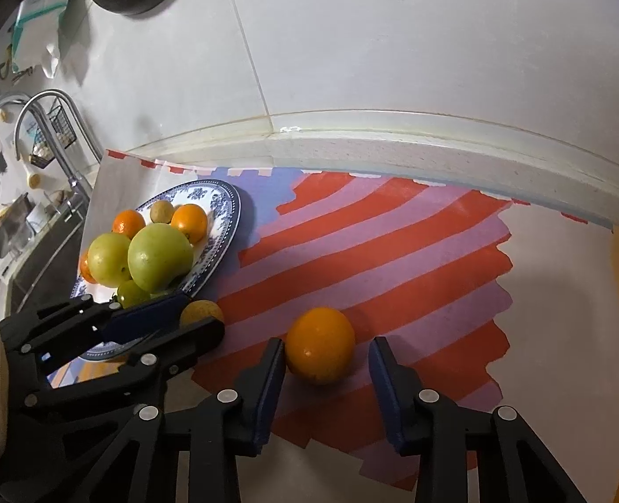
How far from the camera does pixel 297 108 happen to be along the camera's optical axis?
215mm

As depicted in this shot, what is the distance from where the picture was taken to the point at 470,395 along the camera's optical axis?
0.305ft

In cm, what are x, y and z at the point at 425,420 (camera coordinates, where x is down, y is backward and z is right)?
(5.0, -6.4, 3.4)

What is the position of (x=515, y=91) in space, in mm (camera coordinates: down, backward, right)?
(-109, -116, 130)

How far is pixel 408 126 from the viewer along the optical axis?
17.8cm

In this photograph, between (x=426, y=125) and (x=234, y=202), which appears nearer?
(x=426, y=125)

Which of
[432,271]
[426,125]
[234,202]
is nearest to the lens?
[432,271]

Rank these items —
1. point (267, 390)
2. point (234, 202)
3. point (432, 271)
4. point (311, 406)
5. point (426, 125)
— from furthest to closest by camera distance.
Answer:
point (234, 202), point (426, 125), point (432, 271), point (311, 406), point (267, 390)

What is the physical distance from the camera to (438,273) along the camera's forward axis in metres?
0.14

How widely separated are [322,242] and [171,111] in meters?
0.27

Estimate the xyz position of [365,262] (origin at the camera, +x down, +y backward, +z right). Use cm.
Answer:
(0.6, -16.2, 3.4)

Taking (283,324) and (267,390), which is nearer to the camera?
(267,390)

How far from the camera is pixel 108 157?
26.7 cm

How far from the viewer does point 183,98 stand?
0.847ft

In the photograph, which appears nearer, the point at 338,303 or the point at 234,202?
the point at 338,303

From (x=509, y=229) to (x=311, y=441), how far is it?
0.17 m

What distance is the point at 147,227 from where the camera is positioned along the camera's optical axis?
16.6 centimetres

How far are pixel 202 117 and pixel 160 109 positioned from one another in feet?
0.28

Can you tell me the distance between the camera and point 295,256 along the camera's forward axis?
7.03 inches

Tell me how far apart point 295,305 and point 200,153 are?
9.49 inches

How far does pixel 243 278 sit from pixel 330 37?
0.605 feet

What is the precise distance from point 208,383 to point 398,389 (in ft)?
0.34

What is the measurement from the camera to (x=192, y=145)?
0.987 feet
